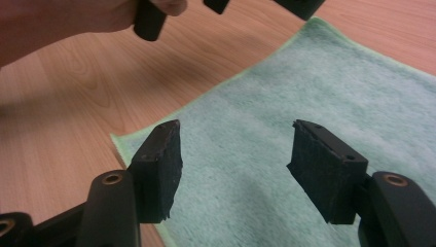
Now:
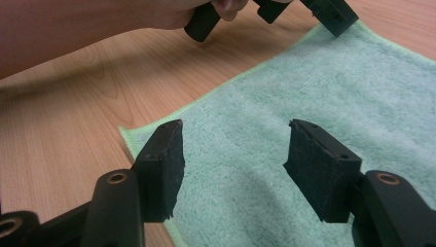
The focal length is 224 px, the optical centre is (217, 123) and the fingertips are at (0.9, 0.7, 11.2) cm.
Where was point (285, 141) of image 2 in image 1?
[265, 142]
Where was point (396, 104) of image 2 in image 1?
[367, 104]
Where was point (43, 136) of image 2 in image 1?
[39, 145]
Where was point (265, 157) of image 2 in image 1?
[247, 158]
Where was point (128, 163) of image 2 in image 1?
[119, 167]
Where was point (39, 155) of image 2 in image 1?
[35, 164]
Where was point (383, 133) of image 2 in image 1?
[353, 131]
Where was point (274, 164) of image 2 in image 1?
[254, 163]
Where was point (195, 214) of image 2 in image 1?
[182, 212]
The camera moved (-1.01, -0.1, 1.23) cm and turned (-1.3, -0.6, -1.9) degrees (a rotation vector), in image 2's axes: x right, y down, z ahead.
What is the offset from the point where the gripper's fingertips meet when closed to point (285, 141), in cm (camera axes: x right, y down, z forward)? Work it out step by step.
Match in image 1: (265, 142)
Lens distortion: small
With the camera's turn undone = (265, 142) rotated by (1.3, 0.6, 1.9) degrees = (267, 139)
Parallax in x = 267 - 285 = -18 px
Pixels from centre = 267 - 217 = 50 px
Depth = (focal length * move right - pixels from centre * move ahead) / parallax = (224 * (-1.01) - 50 * 1.23) / (-18) = (-226.24 - 61.5) / (-18) = -287.74 / (-18) = 16.0 cm
Right of the camera = (x - centre x) * depth / focal length = (285 - 217) * 16.0 / 224 = 4.9 cm
Down from the camera = (y - centre y) * depth / focal length = (141 - 123) * 16.0 / 224 = 1.3 cm
From the fingertips = (right, down, depth) - fingertips = (4.9, 1.3, 16.0) - (0.9, 0.7, 11.2) = (4.0, 0.6, 4.8) cm
Between the fingers? no
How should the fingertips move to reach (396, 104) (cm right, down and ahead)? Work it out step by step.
Match in image 1: (367, 104)
Lens distortion: small
With the camera's turn undone = (367, 104) rotated by (1.3, 0.6, 1.9) degrees = (371, 104)
Parallax in x = 371 - 396 = -25 px
Pixels from centre = 371 - 217 = 154 px
Depth = (focal length * move right - pixels from centre * move ahead) / parallax = (224 * (-1.01) - 154 * 1.23) / (-25) = (-226.24 - 189.42) / (-25) = -415.66 / (-25) = 16.6 cm
Right of the camera = (x - centre x) * depth / focal length = (396 - 217) * 16.6 / 224 = 13.3 cm
Down from the camera = (y - centre y) * depth / focal length = (104 - 123) * 16.6 / 224 = -1.4 cm
From the fingertips = (right, down, depth) - fingertips = (13.3, -1.4, 16.6) - (0.9, 0.7, 11.2) = (12.4, -2.1, 5.4) cm
Between the fingers? no
